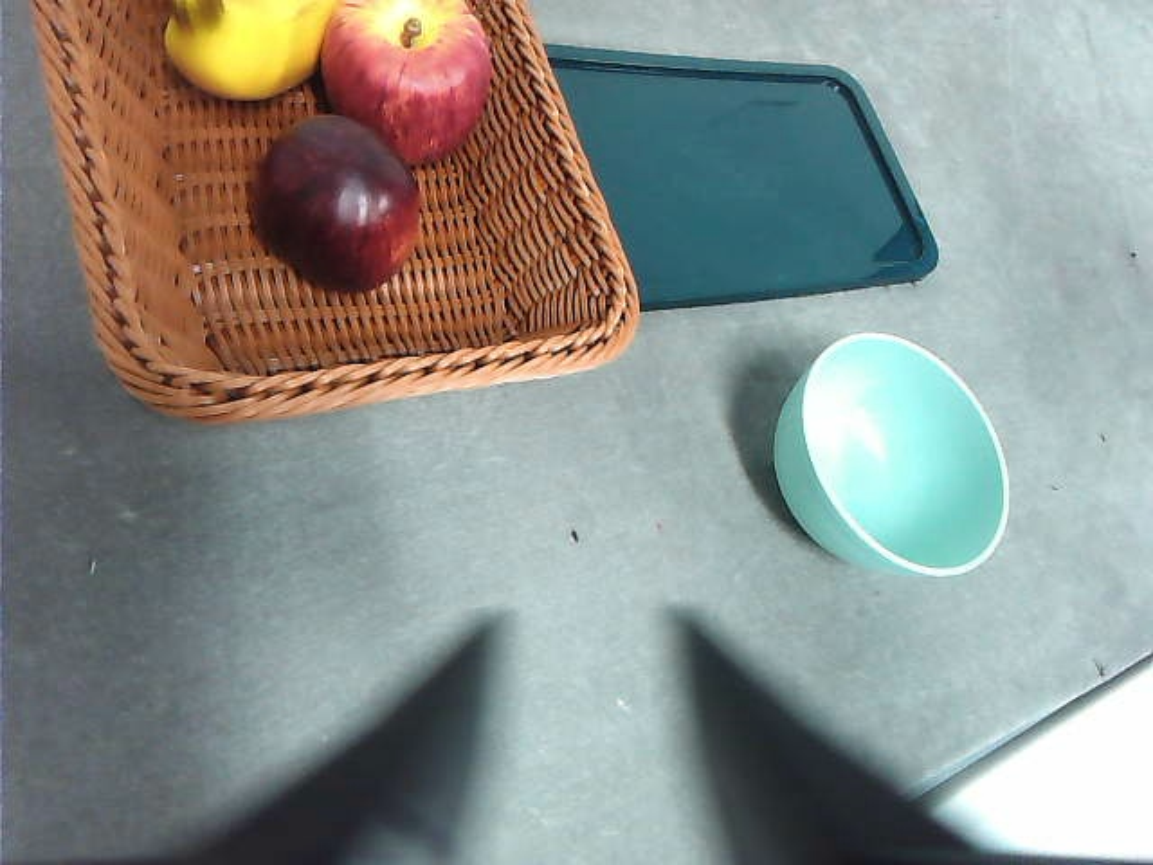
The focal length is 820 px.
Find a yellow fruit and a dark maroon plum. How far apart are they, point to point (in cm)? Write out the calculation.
Yellow fruit: at (244, 44), depth ≈ 30.3 cm
Dark maroon plum: at (337, 200), depth ≈ 29.8 cm
Offset in the image plane ≈ 6.9 cm
Depth offset = 30.3 - 29.8 = 0.5 cm
Total distance = √(offset in the image plane² + depth offset²) = √(6.9² + 0.5²) = 6.9 cm
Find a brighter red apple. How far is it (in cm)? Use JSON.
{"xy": [409, 74], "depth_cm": 32.3}
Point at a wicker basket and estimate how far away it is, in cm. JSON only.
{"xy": [543, 345], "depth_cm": 31.3}
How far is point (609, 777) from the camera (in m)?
0.326
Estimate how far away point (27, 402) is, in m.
0.291
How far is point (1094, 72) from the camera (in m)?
0.735
